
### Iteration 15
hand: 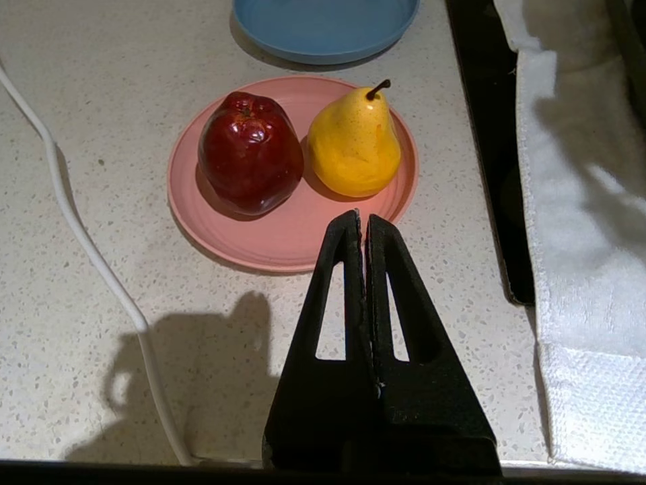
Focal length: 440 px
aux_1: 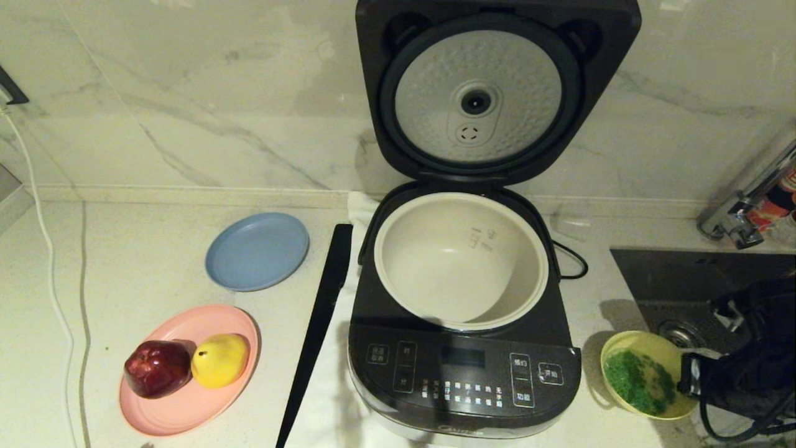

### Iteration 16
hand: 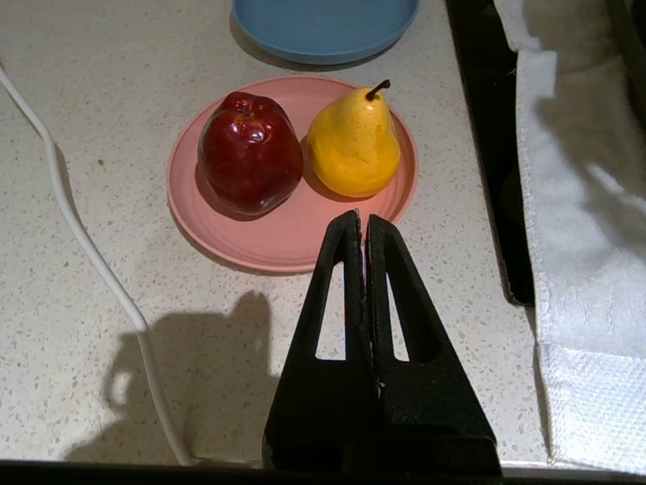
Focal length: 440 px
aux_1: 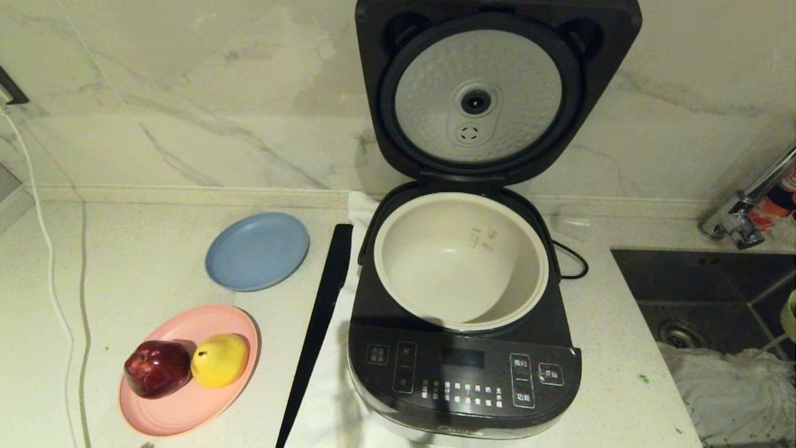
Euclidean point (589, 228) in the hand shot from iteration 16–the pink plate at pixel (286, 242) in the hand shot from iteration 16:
22.0 cm.
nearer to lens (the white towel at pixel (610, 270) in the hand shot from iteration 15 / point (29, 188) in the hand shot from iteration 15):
The white towel at pixel (610, 270) in the hand shot from iteration 15.
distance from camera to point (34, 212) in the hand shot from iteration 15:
35.3 cm.
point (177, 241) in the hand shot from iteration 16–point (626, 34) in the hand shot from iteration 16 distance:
38.8 cm.
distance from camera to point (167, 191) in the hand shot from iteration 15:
36.0 cm.
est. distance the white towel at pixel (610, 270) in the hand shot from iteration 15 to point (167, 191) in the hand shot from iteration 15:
33.7 cm.
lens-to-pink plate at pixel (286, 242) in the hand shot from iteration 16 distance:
33.1 cm.
